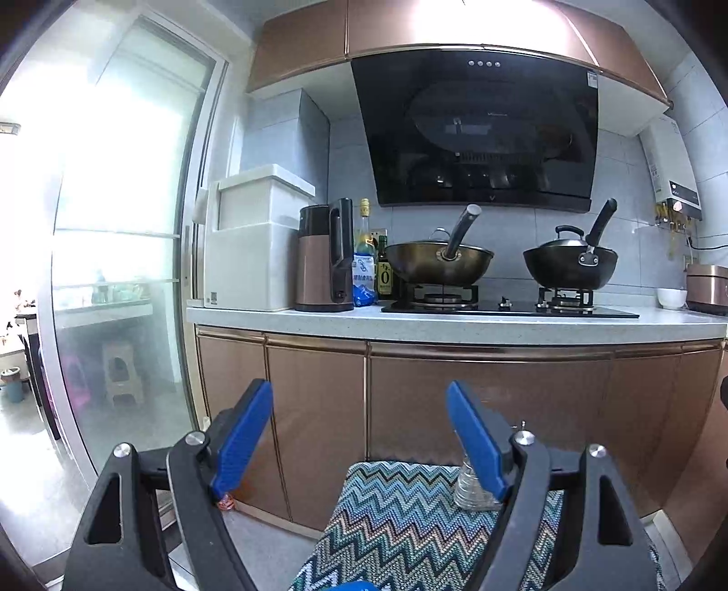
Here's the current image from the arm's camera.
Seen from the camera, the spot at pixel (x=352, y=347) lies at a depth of 23 inches.
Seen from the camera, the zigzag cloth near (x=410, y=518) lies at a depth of 15 inches.
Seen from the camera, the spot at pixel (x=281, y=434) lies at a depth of 26 inches.
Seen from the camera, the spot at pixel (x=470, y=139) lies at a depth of 27 inches.
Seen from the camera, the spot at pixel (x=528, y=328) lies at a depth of 18 inches.
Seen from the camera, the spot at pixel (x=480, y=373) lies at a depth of 20 inches.
